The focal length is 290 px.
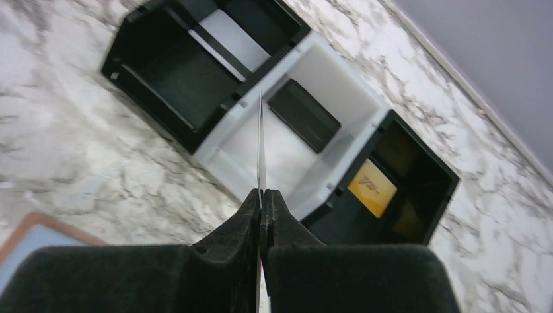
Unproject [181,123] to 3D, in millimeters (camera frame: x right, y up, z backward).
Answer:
(-91, 32, -274)

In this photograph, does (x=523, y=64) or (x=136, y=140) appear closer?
(x=136, y=140)

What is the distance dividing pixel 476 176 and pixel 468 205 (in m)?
0.055

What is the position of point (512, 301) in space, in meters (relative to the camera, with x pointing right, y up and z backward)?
(0.349, -0.215, -0.415)

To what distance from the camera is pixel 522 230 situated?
456 mm

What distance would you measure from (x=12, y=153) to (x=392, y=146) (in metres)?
0.396

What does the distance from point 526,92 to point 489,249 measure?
26.4 centimetres

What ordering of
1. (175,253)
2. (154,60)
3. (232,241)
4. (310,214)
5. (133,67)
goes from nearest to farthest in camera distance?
(175,253), (232,241), (310,214), (133,67), (154,60)

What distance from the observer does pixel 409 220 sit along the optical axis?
0.336 m

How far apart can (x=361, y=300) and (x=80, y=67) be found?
0.360 meters

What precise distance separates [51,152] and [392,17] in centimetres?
50.8

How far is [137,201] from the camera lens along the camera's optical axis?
0.286 metres

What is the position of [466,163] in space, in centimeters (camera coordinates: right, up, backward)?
(30.3, -1.1, -45.0)

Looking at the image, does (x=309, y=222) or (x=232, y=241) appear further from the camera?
(x=309, y=222)

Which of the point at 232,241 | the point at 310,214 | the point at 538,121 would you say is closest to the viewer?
the point at 232,241

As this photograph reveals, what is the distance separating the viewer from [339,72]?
0.318 meters

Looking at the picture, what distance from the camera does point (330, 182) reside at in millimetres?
273

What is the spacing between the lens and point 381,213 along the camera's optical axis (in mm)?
371

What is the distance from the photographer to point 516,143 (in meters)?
0.503

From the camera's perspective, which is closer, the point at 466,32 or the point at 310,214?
the point at 310,214

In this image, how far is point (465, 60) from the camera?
489mm

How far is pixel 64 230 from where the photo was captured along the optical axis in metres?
0.262

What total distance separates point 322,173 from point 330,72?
118mm
